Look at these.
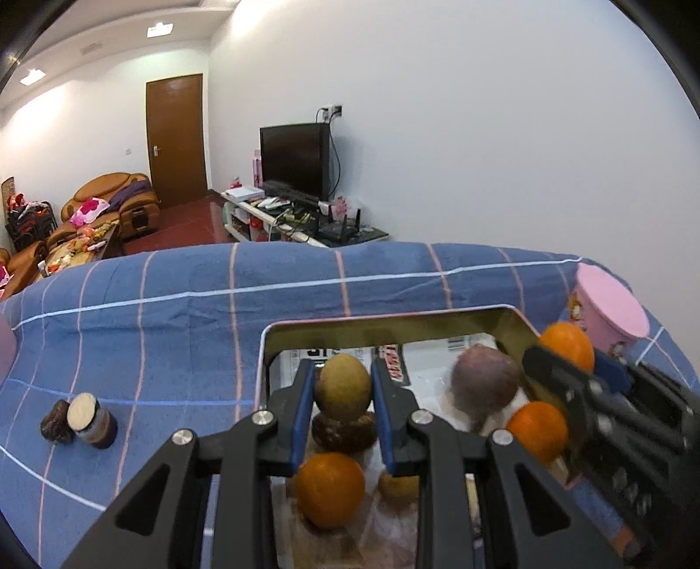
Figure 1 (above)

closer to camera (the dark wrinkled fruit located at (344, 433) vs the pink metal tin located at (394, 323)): The dark wrinkled fruit
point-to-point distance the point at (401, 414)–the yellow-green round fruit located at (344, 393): 28 millimetres
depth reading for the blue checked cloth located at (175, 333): 185 millimetres
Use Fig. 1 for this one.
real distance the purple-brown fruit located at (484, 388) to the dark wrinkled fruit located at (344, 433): 88 millimetres
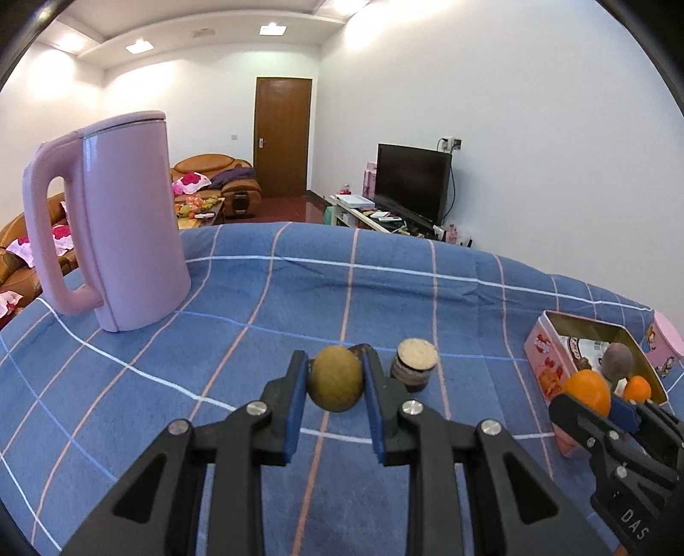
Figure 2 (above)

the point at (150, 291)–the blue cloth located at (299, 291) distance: 162 millimetres
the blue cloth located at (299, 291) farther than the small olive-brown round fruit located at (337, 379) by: 172 millimetres
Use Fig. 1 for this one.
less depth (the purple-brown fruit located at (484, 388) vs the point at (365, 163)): The purple-brown fruit located at (484, 388)
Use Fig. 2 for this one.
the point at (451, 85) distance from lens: 1162 millimetres
